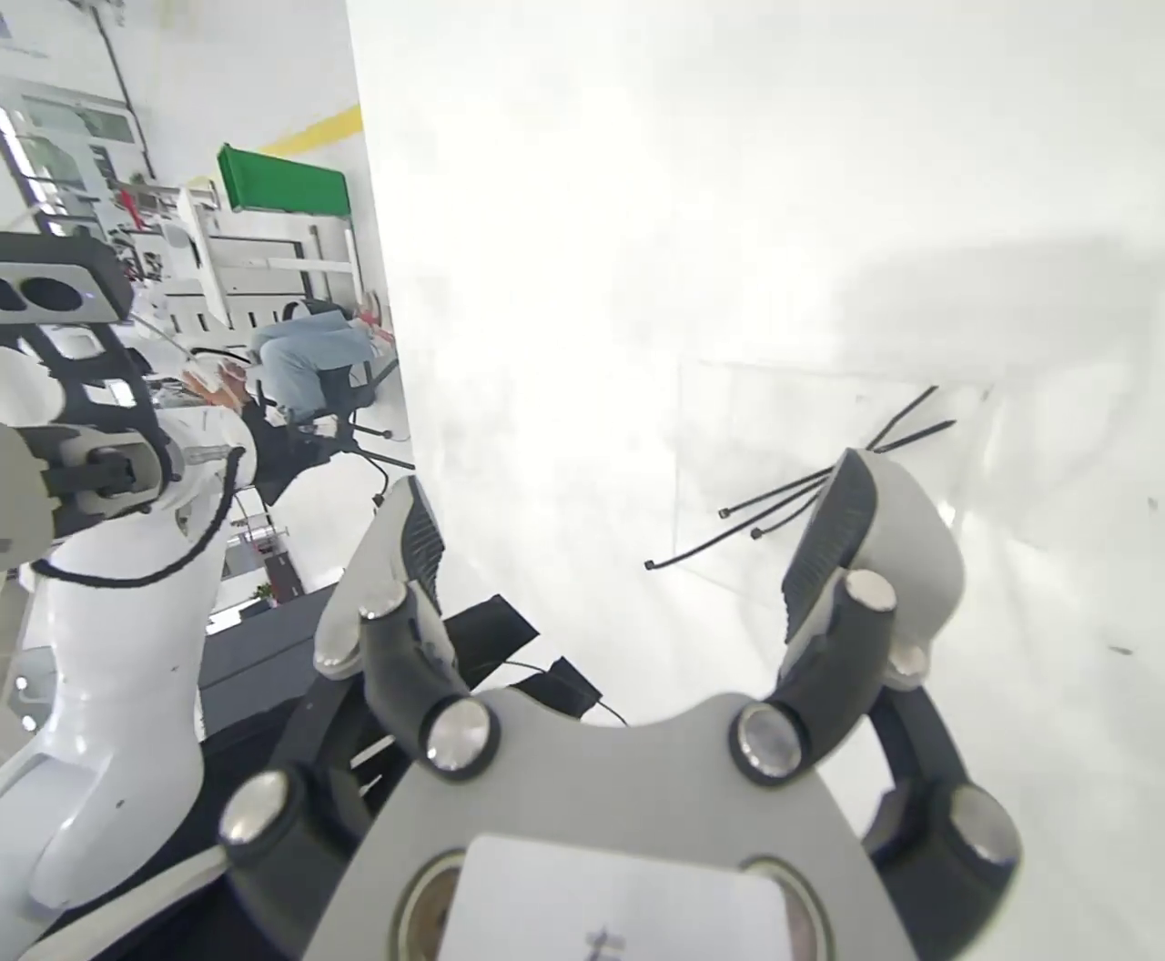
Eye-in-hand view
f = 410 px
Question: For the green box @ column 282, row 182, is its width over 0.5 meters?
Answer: Nope

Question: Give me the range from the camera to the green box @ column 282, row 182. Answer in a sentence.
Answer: In this image, the depth of the green box @ column 282, row 182 is roughly 1.88 meters.

